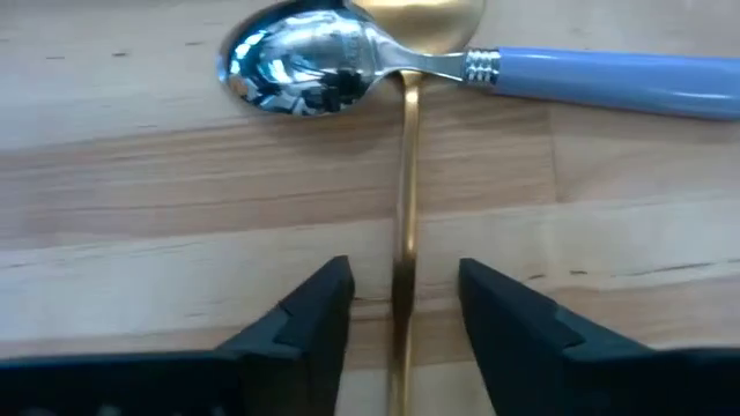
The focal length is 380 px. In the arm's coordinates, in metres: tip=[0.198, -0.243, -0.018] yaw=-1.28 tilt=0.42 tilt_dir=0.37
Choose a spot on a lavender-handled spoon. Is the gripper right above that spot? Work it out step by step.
Lavender-handled spoon: at (578, 79)
Going straight down, the gripper lands at: (413, 272)
Offset right in the image ~ 0.044 m
Offset up in the image ~ 0.052 m
Image right, in the arm's axes = (cos(yaw), sin(yaw)) = (cos(-1.28), sin(-1.28)) = (0.287, -0.958)
Image up, in the arm's axes = (-sin(yaw), cos(yaw)) = (0.958, 0.287)
Move = offset right * image right + offset up * image up = 0.044 * (0.287, -0.958) + 0.052 * (0.958, 0.287) = (0.062, -0.027) m
New position = tip + move = (0.198, -0.243) + (0.062, -0.027) = (0.260, -0.270) m
Distance to move = sqrt(0.062**2 + (-0.027)**2) = 0.068 m
Lined up (within 0.02 m)? 0.068 >= 0.02, so no
